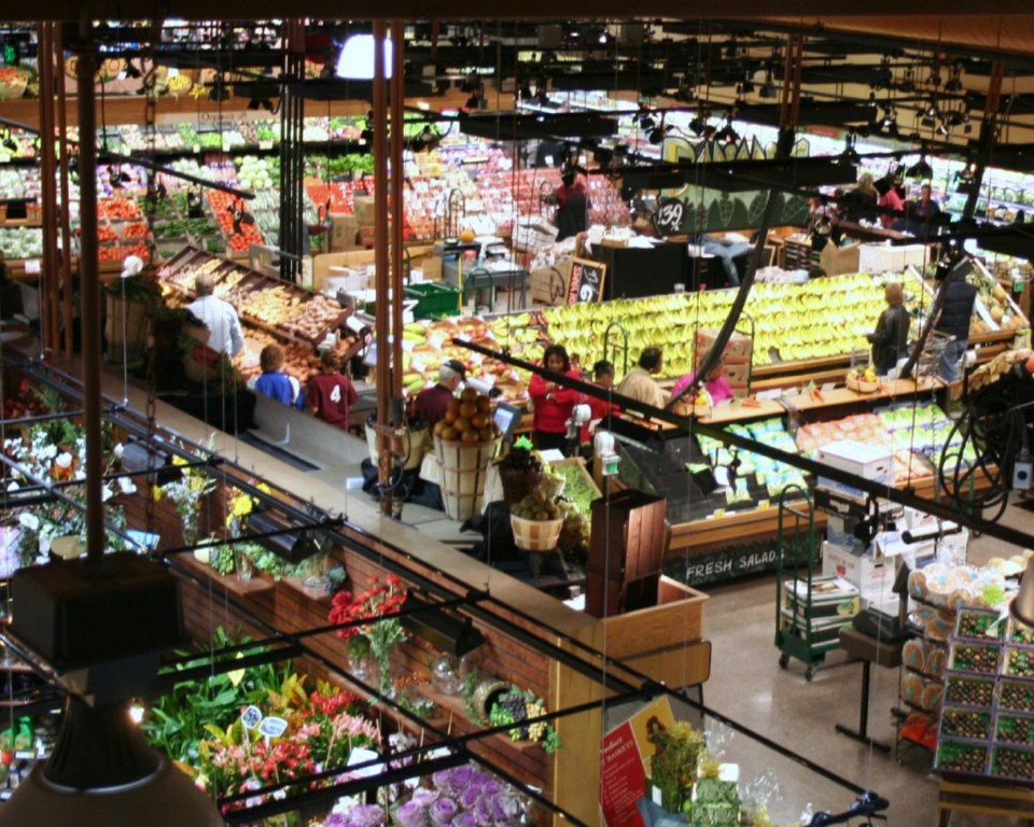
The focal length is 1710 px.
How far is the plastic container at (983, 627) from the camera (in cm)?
829.7
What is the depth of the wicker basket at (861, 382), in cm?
1347.7
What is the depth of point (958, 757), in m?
8.227
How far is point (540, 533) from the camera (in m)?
8.000
